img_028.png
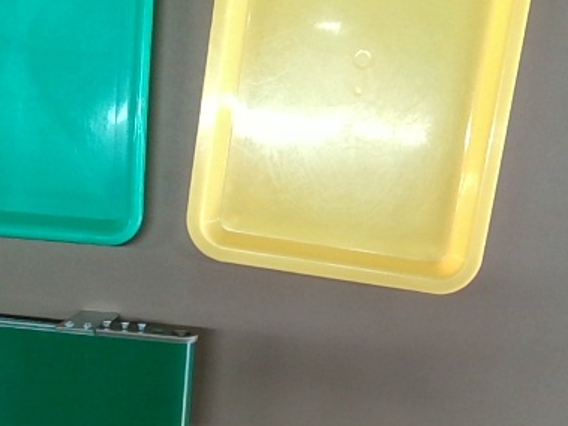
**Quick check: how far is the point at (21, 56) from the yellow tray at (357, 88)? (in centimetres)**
30.1 cm

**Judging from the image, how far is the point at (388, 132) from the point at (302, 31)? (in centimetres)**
11.8 cm

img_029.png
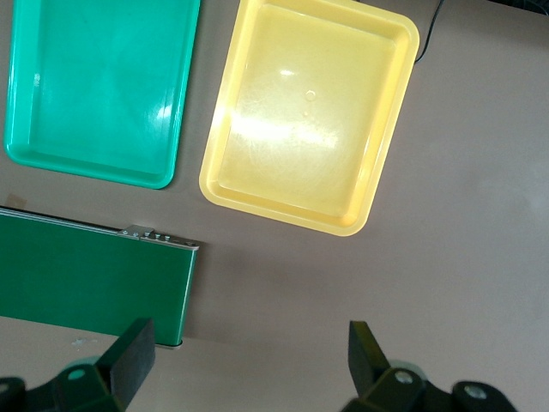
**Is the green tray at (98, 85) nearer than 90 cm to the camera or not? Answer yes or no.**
yes

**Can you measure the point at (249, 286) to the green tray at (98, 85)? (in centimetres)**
39.3 cm

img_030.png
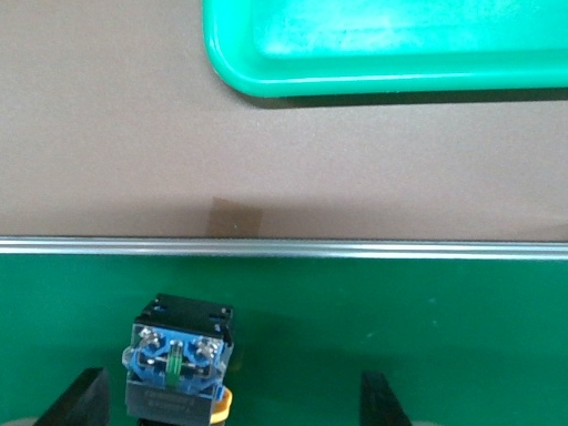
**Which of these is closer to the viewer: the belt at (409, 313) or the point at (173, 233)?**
the belt at (409, 313)

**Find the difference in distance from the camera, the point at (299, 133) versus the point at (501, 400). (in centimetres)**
5.9 cm

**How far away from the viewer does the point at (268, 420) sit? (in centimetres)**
18.0 cm

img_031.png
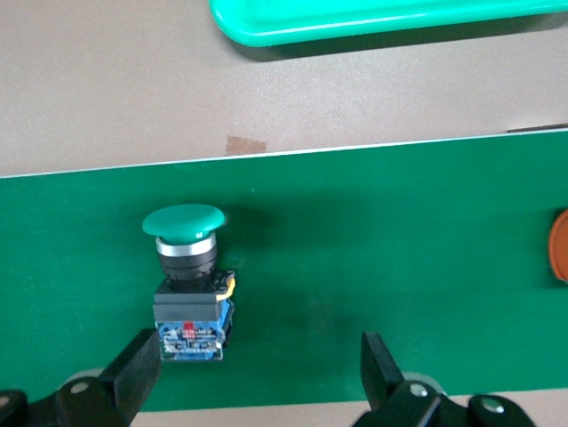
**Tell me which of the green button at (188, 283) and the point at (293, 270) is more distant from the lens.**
the point at (293, 270)

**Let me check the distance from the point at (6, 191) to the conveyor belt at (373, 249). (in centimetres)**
20.2 cm

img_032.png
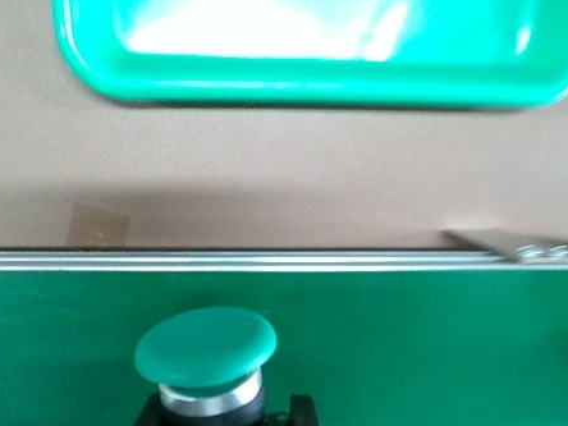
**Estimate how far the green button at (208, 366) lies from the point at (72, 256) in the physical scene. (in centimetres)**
9.6 cm

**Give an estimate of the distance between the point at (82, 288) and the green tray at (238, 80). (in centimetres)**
11.4 cm

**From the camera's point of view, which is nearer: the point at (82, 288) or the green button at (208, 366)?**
the green button at (208, 366)

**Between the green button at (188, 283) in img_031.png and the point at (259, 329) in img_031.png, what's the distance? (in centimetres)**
5.6 cm

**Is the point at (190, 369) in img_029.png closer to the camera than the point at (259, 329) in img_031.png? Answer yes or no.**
no

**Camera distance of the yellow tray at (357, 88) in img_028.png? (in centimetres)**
52.8 cm

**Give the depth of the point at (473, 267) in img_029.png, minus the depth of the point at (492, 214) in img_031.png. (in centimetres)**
37.7 cm

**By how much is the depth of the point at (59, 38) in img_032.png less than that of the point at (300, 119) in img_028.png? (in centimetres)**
31.8 cm

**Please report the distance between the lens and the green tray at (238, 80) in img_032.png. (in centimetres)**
23.0 cm

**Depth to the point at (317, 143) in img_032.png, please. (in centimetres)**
26.3 cm

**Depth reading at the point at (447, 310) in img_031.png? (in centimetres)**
19.2 cm

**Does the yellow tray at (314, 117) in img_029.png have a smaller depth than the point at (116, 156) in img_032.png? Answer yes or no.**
no

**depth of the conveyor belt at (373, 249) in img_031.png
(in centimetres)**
18.6 cm

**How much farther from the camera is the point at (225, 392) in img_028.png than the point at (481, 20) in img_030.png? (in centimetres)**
33.2 cm

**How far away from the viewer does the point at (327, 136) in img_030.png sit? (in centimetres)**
23.3 cm

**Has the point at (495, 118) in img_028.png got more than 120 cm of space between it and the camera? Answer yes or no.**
no

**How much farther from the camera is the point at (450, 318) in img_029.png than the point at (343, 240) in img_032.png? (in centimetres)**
29.5 cm

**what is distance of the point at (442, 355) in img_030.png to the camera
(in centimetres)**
17.2 cm

